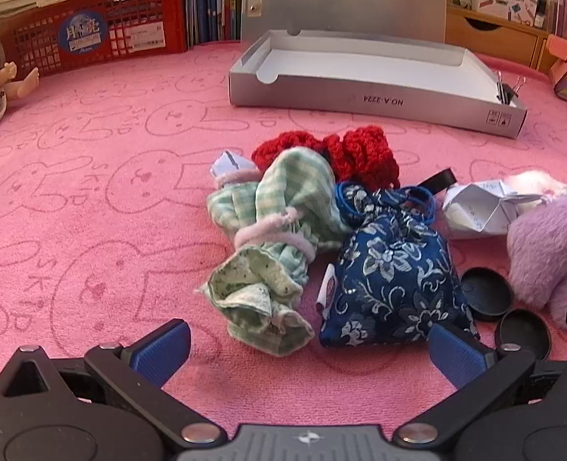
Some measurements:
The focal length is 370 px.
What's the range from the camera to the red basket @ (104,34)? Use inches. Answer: About 19.5 in.
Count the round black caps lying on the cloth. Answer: Two.
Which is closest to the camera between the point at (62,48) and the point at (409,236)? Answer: The point at (409,236) is in front.
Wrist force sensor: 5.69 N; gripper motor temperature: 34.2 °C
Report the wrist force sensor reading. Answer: 5.69 N
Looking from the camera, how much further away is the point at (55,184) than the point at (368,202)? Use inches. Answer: 2.9 in behind.
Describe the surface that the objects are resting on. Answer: They are on a pink cloth with a pattern of rabbit outlines and lettering.
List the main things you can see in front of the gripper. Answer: There is a green checked fabric item with a pink band, a red knitted item, a dark blue floral pouch, crumpled white paper, a fuzzy purple item, black round caps, a shallow white box and a red basket.
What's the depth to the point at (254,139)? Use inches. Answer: 11.6 in or so.
